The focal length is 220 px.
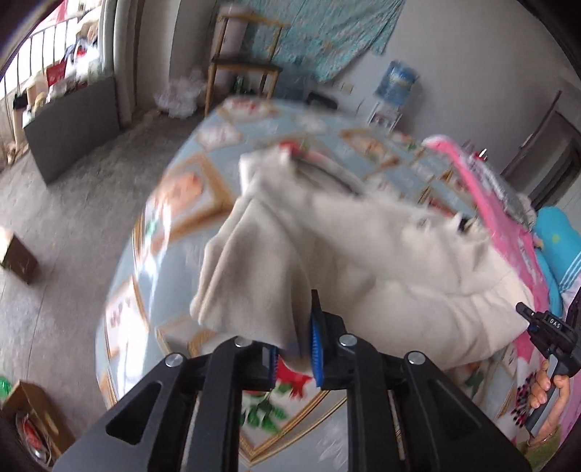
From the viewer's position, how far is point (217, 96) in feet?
4.313

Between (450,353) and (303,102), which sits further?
(303,102)

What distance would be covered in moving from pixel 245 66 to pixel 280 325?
1255mm

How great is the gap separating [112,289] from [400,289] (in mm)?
294

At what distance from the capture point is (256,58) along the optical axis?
97.5 cm

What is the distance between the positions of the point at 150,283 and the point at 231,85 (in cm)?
175.4

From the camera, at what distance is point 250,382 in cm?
6.7

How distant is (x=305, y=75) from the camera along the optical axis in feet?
4.268

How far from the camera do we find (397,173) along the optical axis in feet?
1.318

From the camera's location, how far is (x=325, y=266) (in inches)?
7.03

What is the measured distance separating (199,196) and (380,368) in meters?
0.235

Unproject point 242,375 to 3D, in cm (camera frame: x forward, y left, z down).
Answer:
(6.7, 1.7, 4.6)

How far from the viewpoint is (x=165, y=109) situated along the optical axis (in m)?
1.057

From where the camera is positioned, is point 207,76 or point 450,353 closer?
point 450,353

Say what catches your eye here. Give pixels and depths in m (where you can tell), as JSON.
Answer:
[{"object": "blue cushion", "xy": [559, 247]}, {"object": "grey cabinet", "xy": [73, 131]}, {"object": "water dispenser", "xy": [395, 84]}, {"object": "large cream garment", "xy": [363, 254], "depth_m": 0.208}, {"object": "wooden chair", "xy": [243, 69], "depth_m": 0.880}]

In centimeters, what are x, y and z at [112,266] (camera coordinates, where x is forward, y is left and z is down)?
(55.5, 58.5, 7.5)

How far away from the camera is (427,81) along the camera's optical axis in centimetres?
123.3
